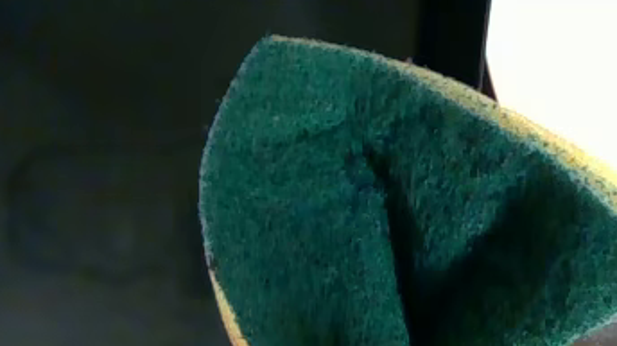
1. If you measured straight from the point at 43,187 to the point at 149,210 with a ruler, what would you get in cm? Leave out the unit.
2.8
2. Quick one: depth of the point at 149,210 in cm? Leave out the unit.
17.5
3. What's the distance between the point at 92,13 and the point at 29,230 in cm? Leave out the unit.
6.2
